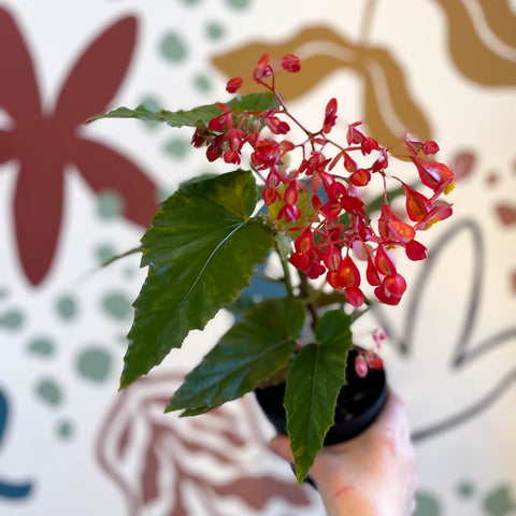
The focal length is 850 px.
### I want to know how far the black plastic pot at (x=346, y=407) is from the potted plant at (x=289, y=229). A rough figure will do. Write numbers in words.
twenty-four centimetres

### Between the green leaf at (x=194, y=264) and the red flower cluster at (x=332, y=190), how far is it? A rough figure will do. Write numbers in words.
eleven centimetres

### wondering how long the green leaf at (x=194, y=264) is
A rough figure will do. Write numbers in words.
eighteen centimetres

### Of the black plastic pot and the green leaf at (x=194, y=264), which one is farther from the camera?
the black plastic pot

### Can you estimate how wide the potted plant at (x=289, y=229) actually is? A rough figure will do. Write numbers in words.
twenty-six centimetres

